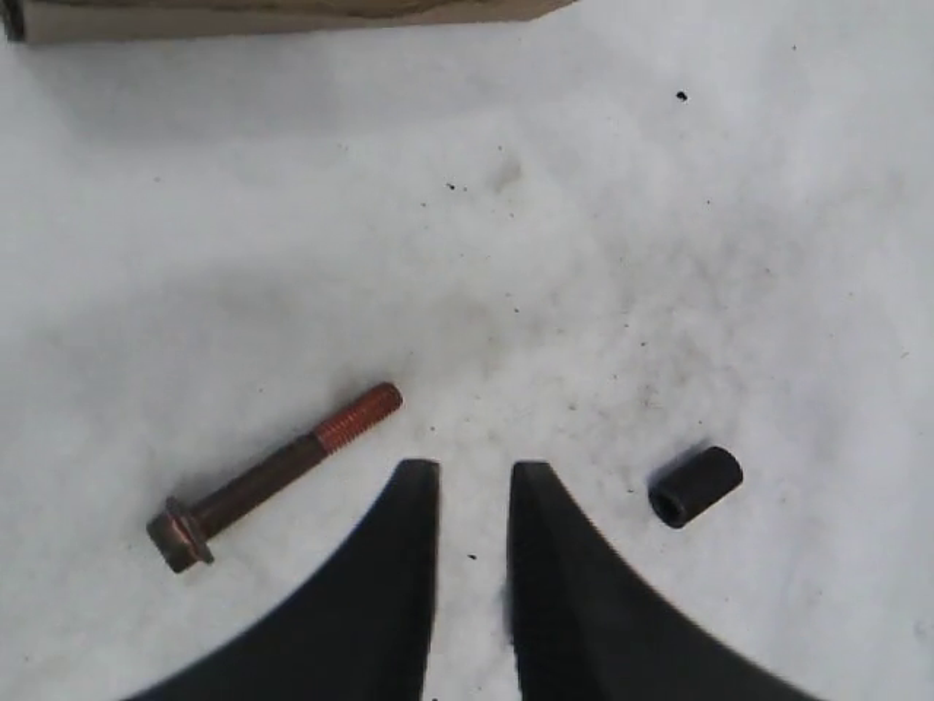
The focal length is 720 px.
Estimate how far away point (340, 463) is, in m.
0.211
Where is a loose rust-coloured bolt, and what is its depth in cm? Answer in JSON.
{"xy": [278, 475], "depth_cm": 18.7}
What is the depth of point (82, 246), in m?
0.174
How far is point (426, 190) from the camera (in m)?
0.218
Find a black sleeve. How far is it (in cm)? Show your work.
Pixel: (695, 484)
Edges: (653, 511), (732, 455)
Size in the image = √((732 - 653)² + (511 - 455)²) = 97 px
Real size ≈ 3.8 cm
Distance = focal length · real size / size in the image = 720 · 3.8 / 97 = 28.2 cm
